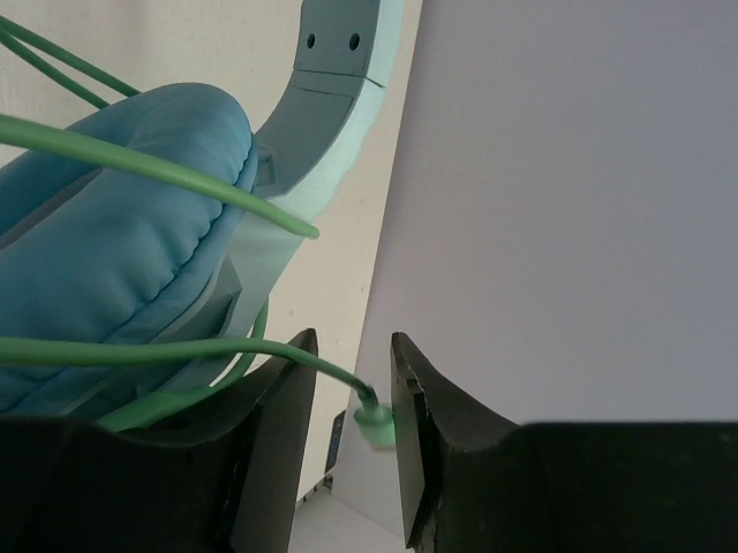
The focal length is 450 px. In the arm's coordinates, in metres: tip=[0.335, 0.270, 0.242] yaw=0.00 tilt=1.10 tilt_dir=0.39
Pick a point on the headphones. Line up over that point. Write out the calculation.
Headphones: at (288, 169)
Spot straight below the gripper: (3, 209)
Error right in the image ≈ -0.009 m (measured parallel to the ground, though from here the point appears right of the landing spot)
Error up in the image ≈ 0.055 m
Image right, in the arm's axes = (cos(yaw), sin(yaw)) = (cos(0.00), sin(0.00)) = (1.000, 0.000)
Image up, in the arm's axes = (-sin(yaw), cos(yaw)) = (0.000, 1.000)
Move = error right · image right + error up · image up = -0.009 · (1.000, 0.000) + 0.055 · (0.000, 1.000) = (-0.009, 0.055) m
New position = tip + move = (0.335, 0.270) + (-0.009, 0.055) = (0.326, 0.325) m
Length of the move = √((-0.009)² + 0.055²) = 0.056 m
Lined up before moving (within 0.02 m)? 0.056 ≥ 0.02, so no
